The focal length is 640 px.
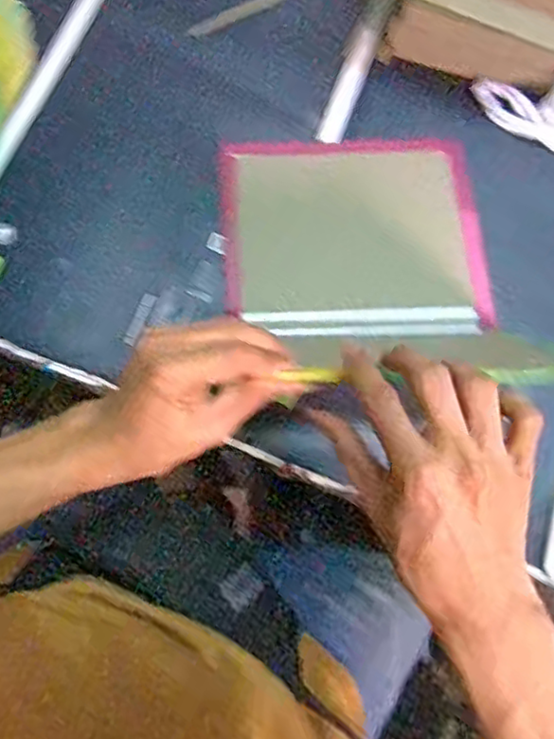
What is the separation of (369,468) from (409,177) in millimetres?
451

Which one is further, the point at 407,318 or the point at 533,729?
the point at 407,318

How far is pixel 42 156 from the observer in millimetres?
565

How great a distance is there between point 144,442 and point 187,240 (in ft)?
0.823

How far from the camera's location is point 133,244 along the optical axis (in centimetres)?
57.3

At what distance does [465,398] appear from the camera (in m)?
0.345

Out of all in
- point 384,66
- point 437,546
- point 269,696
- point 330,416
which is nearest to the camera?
point 437,546

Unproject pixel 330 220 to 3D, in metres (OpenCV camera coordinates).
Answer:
(0.061, -0.183, 0.759)

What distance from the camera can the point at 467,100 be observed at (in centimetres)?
62.2

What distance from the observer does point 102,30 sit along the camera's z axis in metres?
0.592

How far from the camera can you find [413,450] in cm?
33.9

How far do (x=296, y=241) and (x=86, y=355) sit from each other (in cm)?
32.0

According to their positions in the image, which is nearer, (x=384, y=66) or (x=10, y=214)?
(x=10, y=214)

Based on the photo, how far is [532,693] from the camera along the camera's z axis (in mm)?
357

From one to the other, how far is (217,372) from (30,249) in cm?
28.0

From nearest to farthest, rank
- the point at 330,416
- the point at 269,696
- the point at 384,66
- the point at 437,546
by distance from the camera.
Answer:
the point at 437,546 < the point at 330,416 < the point at 269,696 < the point at 384,66

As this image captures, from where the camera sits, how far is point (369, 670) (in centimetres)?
62.6

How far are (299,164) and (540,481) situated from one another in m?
0.406

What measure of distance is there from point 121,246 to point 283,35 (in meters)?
0.287

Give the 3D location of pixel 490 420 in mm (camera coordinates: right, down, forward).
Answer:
(103, 20, 343)

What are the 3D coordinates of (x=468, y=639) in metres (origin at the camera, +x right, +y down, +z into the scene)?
(0.088, 0.122, 0.353)

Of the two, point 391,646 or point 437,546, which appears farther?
point 391,646

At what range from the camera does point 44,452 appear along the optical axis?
0.389 m
